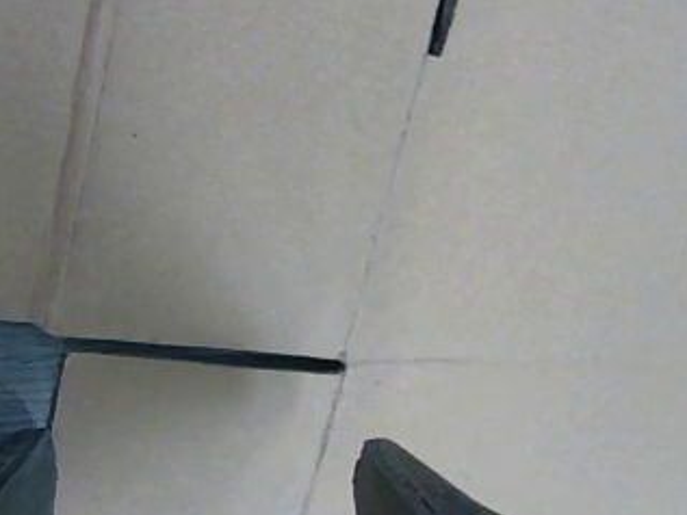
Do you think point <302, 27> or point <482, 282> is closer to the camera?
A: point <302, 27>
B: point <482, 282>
A
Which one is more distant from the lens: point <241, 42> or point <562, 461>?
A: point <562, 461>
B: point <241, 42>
A
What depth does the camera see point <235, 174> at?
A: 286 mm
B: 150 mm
B
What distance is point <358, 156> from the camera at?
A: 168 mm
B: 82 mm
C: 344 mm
A
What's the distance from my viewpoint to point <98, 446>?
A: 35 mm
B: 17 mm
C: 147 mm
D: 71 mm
C
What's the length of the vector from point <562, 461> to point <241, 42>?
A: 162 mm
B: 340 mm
A
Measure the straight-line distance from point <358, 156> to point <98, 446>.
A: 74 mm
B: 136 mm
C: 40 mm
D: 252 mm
A
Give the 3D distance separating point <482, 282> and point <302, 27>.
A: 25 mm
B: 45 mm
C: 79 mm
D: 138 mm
C
